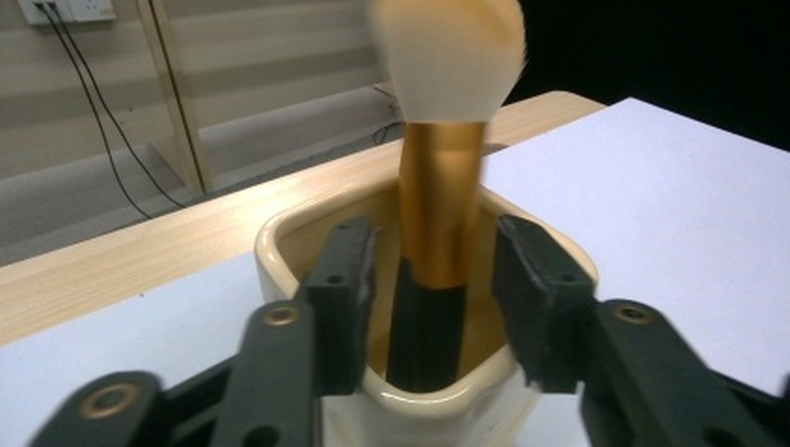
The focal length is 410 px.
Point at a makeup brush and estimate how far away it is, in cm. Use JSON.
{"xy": [451, 41], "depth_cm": 11.8}
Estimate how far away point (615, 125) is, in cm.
47.0
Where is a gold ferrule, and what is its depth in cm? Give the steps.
Pixel: (442, 144)
Endpoints: (430, 287), (444, 124)
Size in pixels = √((444 − 430)² + (287 − 124)²) = 164 px
Physical size ≈ 5.2 cm
Distance from the camera = focal length × physical size ÷ size in pixels = 410 × 5.2 ÷ 164 = 13.0 cm
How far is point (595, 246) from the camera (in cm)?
29.6
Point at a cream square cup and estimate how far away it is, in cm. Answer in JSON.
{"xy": [470, 414], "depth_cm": 8.8}
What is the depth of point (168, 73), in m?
1.14
